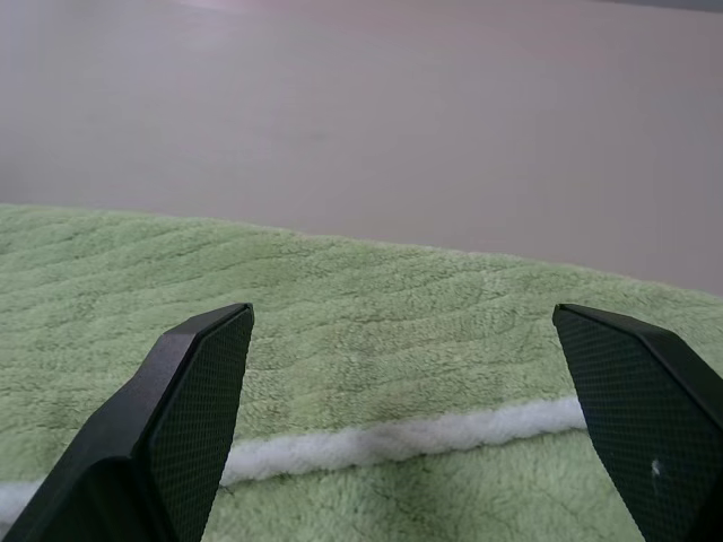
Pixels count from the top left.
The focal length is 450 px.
Input: How far off is pixel (484, 488) from whoever took this picture?
Options: 13 centimeters | 30 centimeters | 19 centimeters
Output: 13 centimeters
Input: How far off is pixel (336, 446) from whoever took this picture?
Options: 13 centimeters | 7 centimeters
Output: 13 centimeters
Input: How far off is pixel (328, 325) from whoever took this picture?
Options: 126 centimeters | 32 centimeters | 63 centimeters | 16 centimeters
Output: 16 centimeters
